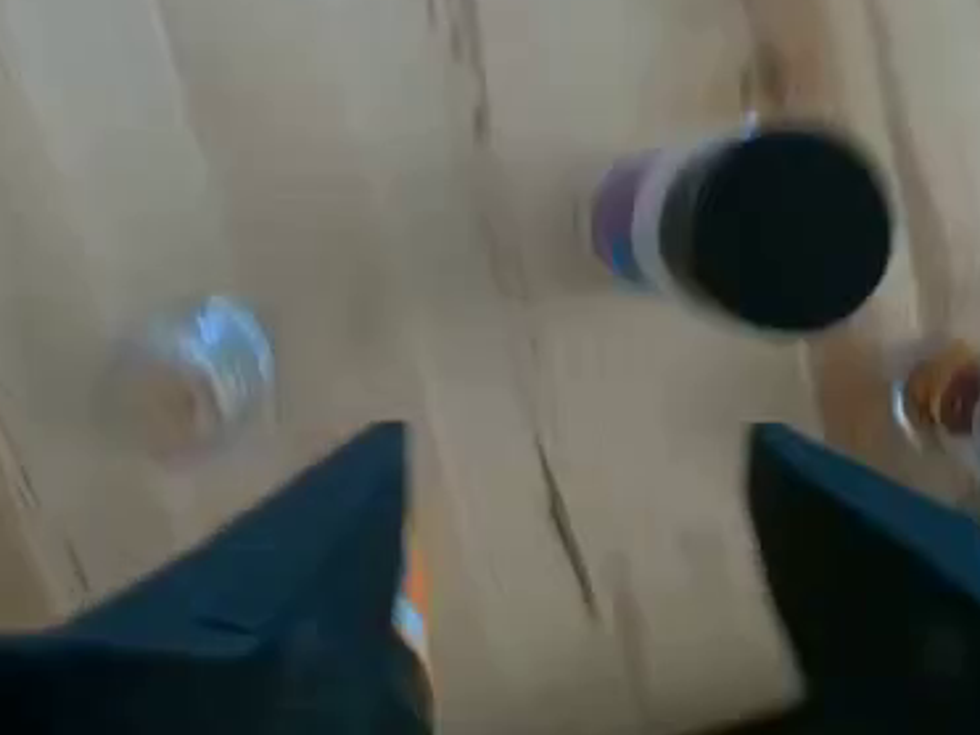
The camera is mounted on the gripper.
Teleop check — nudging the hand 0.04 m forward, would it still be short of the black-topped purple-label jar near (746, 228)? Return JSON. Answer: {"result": true}
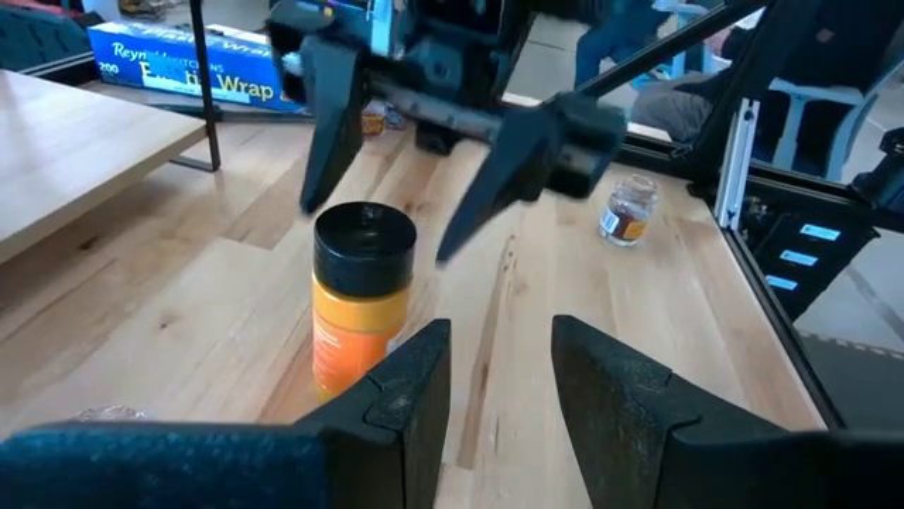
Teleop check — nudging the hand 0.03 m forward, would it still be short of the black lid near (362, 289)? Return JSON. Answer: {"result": true}
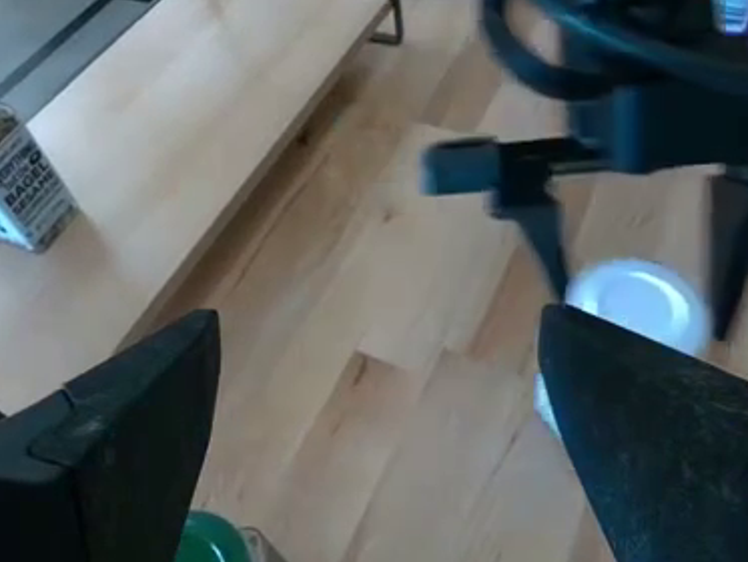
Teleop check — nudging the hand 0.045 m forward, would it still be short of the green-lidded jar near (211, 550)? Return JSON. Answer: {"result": true}
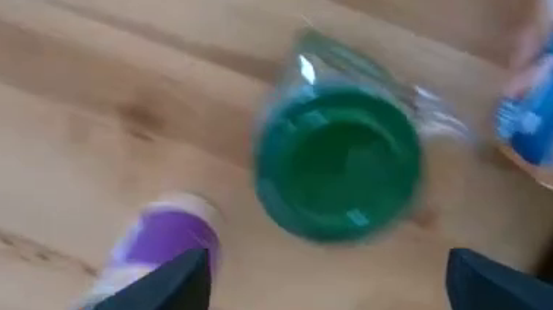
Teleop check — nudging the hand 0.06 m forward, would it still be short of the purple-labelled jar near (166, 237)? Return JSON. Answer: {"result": true}
